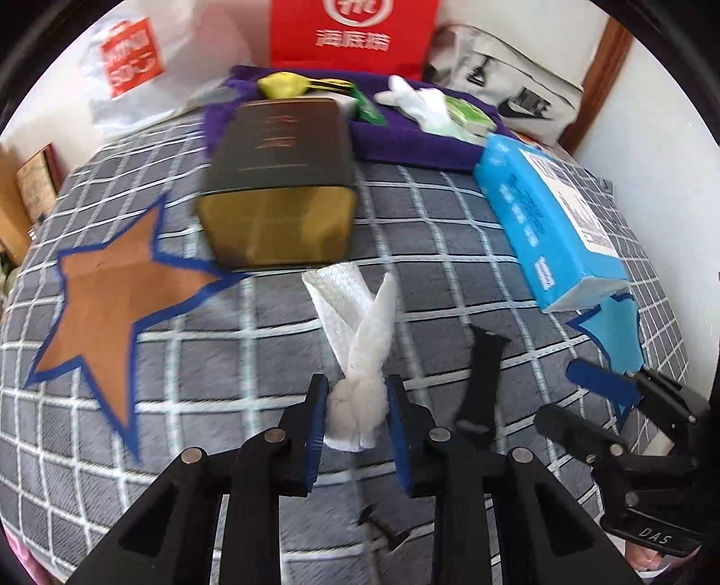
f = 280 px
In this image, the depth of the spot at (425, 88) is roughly 0.296 m.
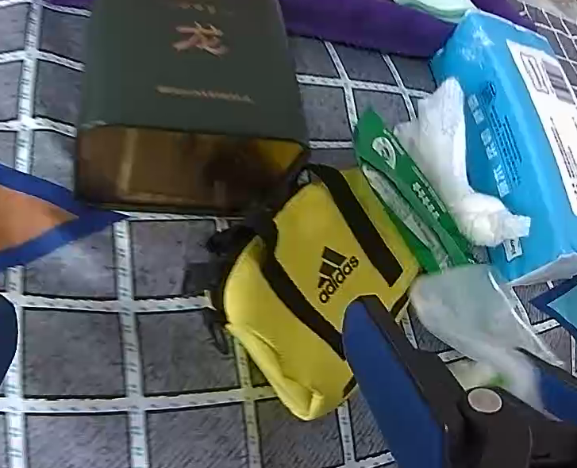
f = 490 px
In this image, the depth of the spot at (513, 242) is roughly 0.246 m.
